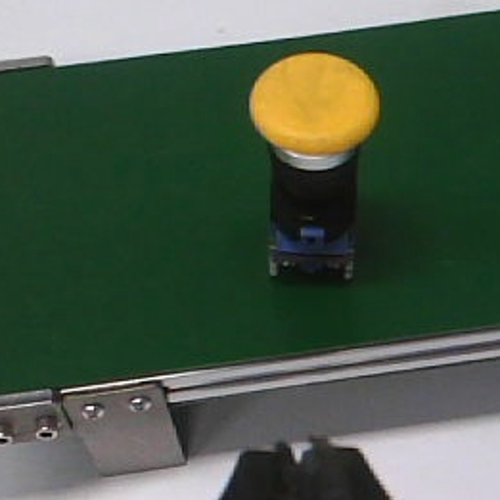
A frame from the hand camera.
Operator: To grasp the yellow button, what opening width is needed, in centimeters? Just the number.
Robot: 3.7
Operator: Guess how far the yellow button is from the lens. [centimeters] Just the number.
Robot: 26.9
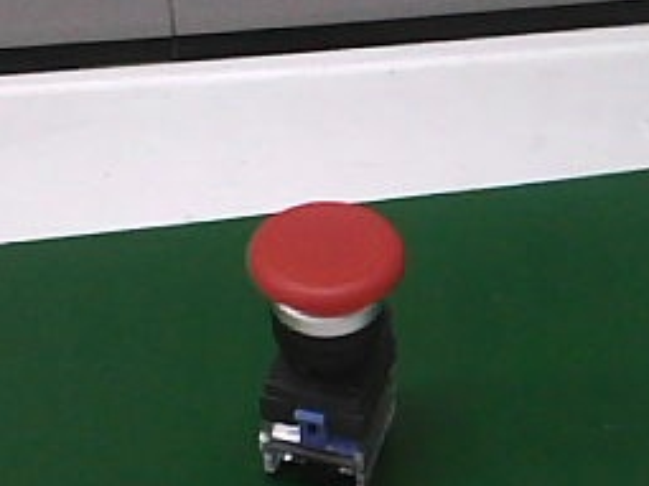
Operator: To grasp the red button, what opening width is needed, in centimeters? Just the number.
Robot: 3.7
Operator: Guess how far the red button is from the lens. [centimeters] Just the number.
Robot: 29.6
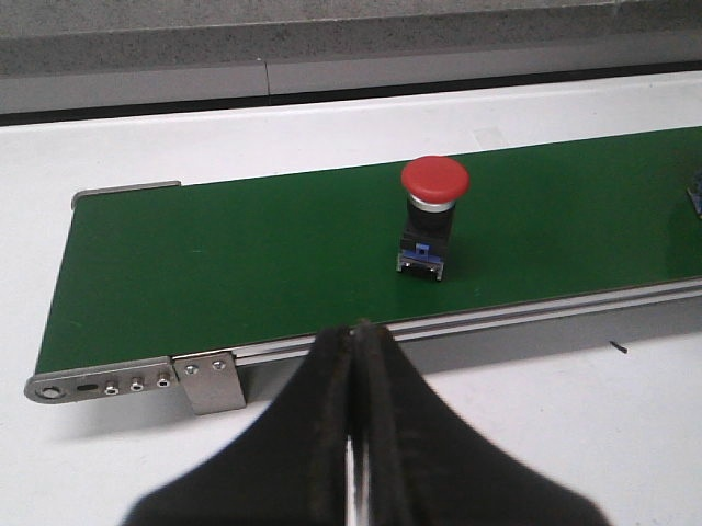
Operator: Guess how far the green conveyor belt is from the lens. [centimeters] Just the number.
Robot: 35.7
